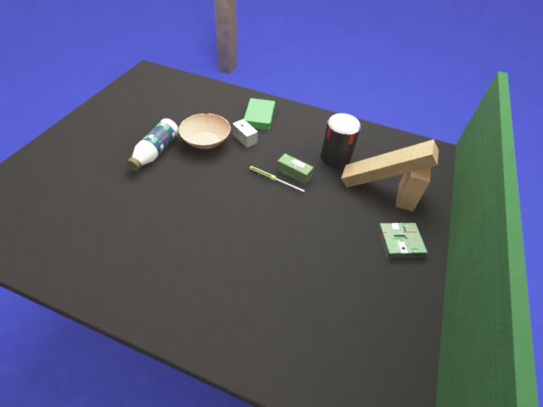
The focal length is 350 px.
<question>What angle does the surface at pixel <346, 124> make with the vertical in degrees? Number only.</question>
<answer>90</answer>
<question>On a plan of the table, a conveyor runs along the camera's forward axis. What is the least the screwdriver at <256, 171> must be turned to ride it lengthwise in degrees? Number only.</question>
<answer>64</answer>
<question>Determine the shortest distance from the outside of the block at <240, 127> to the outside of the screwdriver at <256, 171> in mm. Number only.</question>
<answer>76</answer>
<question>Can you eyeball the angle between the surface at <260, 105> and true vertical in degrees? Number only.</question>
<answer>90</answer>
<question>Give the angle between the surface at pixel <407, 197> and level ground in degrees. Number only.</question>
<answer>90</answer>
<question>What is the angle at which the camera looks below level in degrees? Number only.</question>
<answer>49</answer>
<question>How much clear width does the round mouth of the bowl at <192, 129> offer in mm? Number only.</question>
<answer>120</answer>
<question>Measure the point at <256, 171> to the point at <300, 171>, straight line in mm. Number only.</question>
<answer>103</answer>
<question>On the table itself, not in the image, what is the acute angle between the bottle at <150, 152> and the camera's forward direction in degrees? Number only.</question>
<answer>18</answer>
